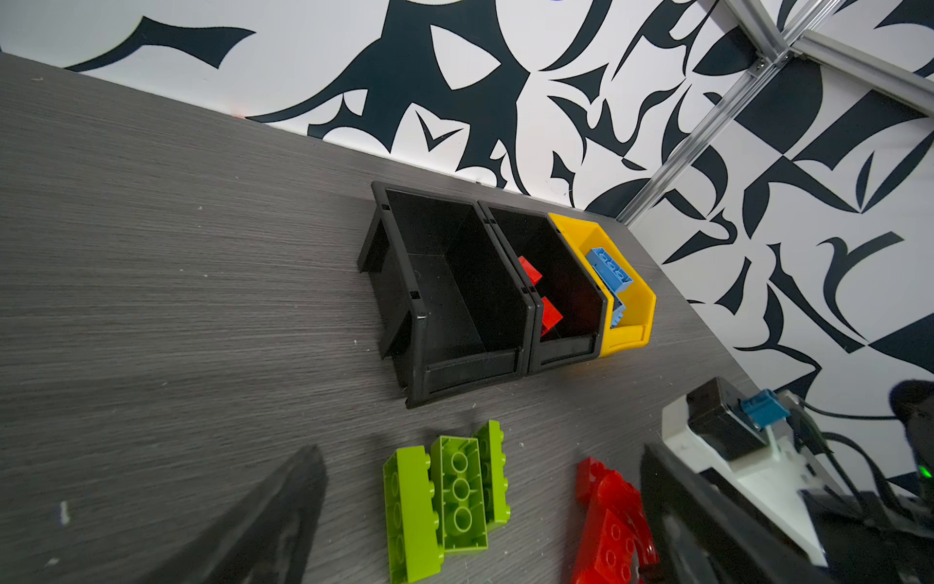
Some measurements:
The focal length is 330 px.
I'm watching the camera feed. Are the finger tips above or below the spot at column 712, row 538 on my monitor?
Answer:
The finger tips appear above the spot at column 712, row 538 in the picture.
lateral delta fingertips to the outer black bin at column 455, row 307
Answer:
2.2 cm left or so.
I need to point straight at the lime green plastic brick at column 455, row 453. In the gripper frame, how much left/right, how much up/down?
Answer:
The sideways and vertical offset from the gripper's axis to the lime green plastic brick at column 455, row 453 is 1.5 cm left and 12.3 cm down.
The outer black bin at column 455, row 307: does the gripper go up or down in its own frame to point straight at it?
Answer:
In gripper coordinates, pointing straight at the outer black bin at column 455, row 307 requires the gripper to move down.
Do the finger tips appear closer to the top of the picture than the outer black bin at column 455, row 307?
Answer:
No.
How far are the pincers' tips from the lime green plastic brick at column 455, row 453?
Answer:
Around 15.6 cm to the lime green plastic brick at column 455, row 453.
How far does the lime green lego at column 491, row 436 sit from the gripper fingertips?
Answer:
The fingertips are 16.5 cm from the lime green lego at column 491, row 436.
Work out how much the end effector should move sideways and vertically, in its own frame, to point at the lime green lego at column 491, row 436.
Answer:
To center the lime green lego at column 491, row 436 on the tool axis, the gripper moves 1.2 cm right and 12.3 cm down.
